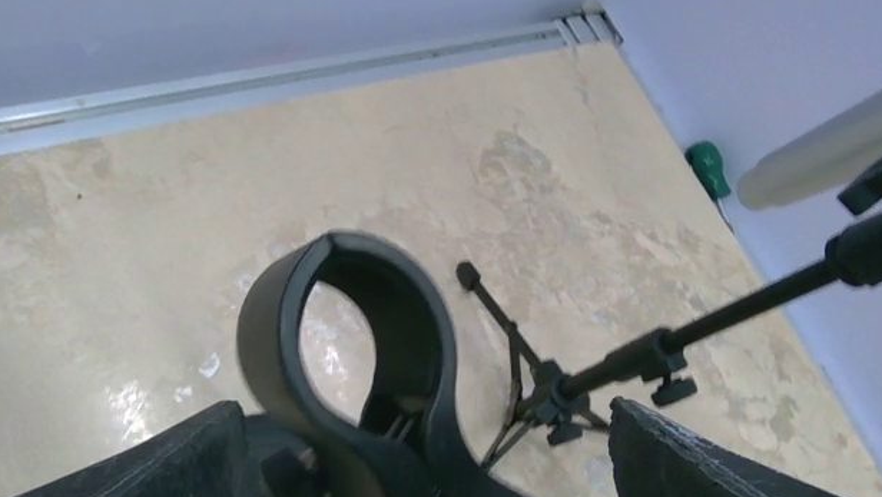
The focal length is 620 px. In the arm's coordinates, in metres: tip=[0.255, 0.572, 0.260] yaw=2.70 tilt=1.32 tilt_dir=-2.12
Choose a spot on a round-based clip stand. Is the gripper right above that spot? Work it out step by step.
Round-based clip stand: at (391, 487)
Spot straight below the gripper: (423, 447)
Offset right in the image ≈ -0.006 m
Offset up in the image ≈ -0.009 m
Image right, in the arm's axes = (cos(yaw), sin(yaw)) = (cos(2.70), sin(2.70)) = (-0.904, 0.427)
Image up, in the arm's axes = (-sin(yaw), cos(yaw)) = (-0.427, -0.904)
Move = offset right × image right + offset up × image up = -0.006 × (-0.904, 0.427) + (-0.009) × (-0.427, -0.904) = (0.009, 0.006) m
Target = tip + move = (0.255, 0.572) + (0.009, 0.006) = (0.264, 0.578) m
Length of the move = √(0.009² + 0.006²) = 0.011 m
Lined up (within 0.02 m)? 0.011 < 0.02, so yes
